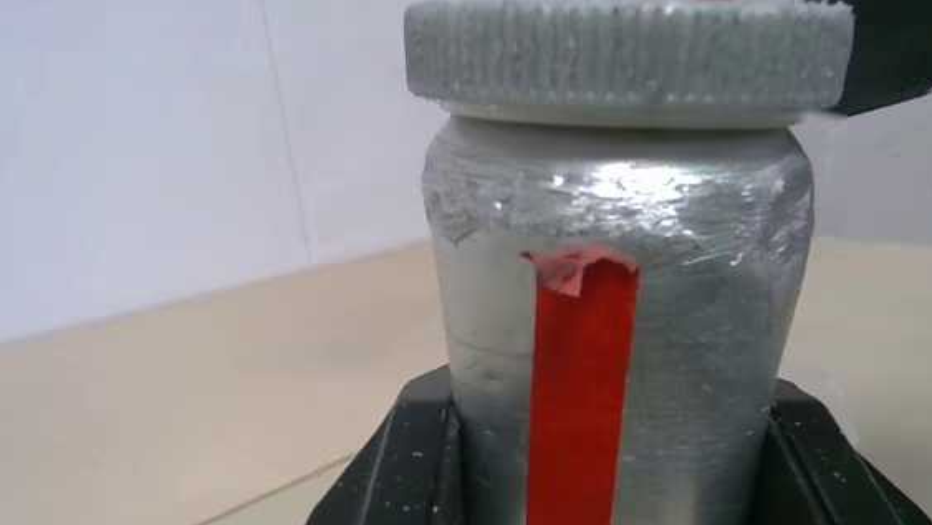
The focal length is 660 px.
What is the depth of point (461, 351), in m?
0.072
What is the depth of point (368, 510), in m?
0.064
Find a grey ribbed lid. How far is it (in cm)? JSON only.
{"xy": [557, 53], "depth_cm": 5.7}
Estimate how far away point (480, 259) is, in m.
0.065
